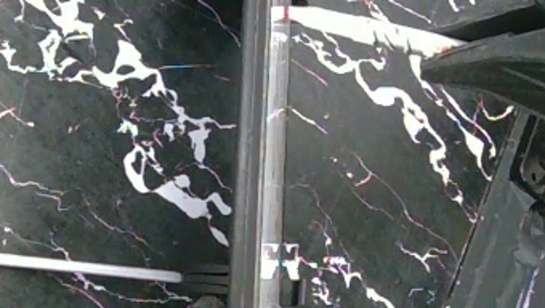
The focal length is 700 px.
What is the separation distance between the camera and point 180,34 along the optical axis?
359 mm

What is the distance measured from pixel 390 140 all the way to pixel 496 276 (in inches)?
4.88

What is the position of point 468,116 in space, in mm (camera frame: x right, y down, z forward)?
(135, -25, 488)

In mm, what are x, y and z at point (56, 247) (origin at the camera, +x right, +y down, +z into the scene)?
(-93, 40, 293)

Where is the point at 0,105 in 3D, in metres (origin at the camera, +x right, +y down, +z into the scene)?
(-0.115, -0.020, 0.294)

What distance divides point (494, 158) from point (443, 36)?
0.223m

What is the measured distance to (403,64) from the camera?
1.504 feet

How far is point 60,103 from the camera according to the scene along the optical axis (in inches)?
12.22

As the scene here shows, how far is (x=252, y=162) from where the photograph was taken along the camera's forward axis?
130mm

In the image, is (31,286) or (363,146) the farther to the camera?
(363,146)

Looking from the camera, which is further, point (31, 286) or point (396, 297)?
point (396, 297)

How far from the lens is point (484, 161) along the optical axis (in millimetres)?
487

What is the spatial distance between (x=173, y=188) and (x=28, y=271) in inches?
3.23

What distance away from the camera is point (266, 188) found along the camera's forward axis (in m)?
0.134

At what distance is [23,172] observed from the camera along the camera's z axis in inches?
11.51

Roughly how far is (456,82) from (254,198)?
19.5cm

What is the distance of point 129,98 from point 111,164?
3.4 cm

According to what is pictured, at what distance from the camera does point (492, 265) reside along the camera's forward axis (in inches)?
18.34

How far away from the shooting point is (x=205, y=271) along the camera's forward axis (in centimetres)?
33.2

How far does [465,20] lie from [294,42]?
132 millimetres
